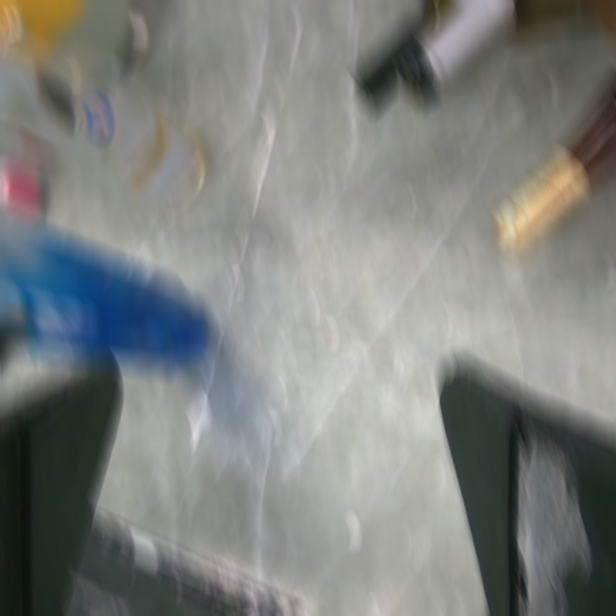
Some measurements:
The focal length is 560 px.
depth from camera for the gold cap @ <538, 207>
14.1 inches.
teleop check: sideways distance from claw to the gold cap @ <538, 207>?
Right: 6.2 inches.
